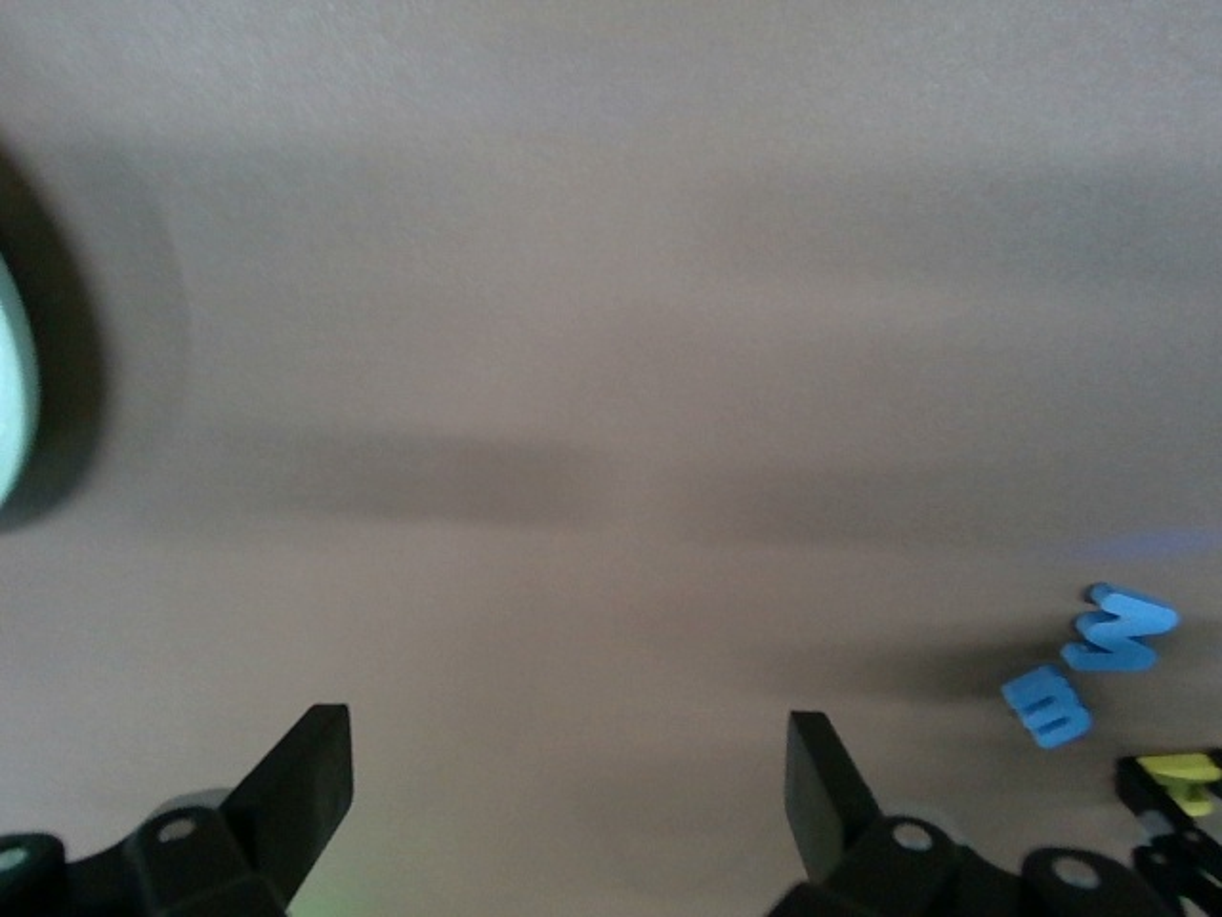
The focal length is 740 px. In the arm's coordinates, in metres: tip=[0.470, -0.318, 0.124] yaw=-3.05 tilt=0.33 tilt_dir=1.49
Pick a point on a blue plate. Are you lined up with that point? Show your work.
Blue plate: at (20, 367)
Where the gripper would land: (609, 490)
Offset right in the image ≈ -0.195 m
Offset up in the image ≈ 0.057 m
Image right, in the arm's axes = (cos(yaw), sin(yaw)) = (cos(-3.05), sin(-3.05)) = (-0.996, -0.091)
Image up, in the arm's axes = (-sin(yaw), cos(yaw)) = (0.091, -0.996)
Move = offset right × image right + offset up × image up = -0.195 × (-0.996, -0.091) + 0.057 × (0.091, -0.996) = (0.199, -0.039) m
New position = tip + move = (0.470, -0.318) + (0.199, -0.039) = (0.669, -0.357) m
Length of the move = √(0.199² + (-0.039)²) = 0.203 m
Lined up (within 0.02 m)? 0.203 ≥ 0.02, so no
